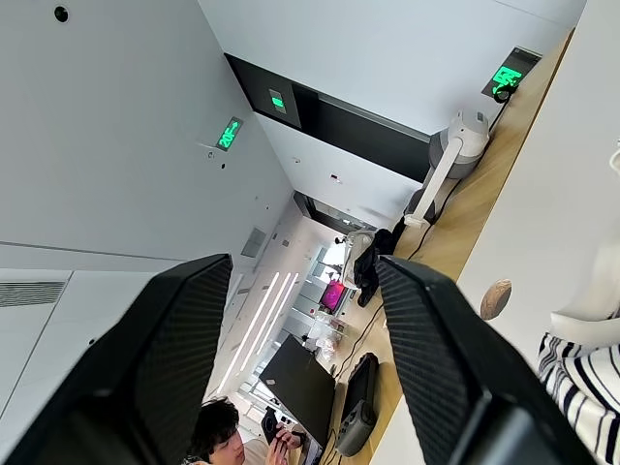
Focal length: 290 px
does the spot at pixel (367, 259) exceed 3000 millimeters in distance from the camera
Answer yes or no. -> no
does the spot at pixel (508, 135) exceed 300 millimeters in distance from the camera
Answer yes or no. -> yes
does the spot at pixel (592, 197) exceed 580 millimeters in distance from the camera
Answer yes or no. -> no
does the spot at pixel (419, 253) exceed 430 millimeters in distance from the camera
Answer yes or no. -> yes
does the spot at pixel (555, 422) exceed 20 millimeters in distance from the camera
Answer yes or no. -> yes
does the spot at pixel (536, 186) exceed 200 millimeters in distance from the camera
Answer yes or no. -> yes
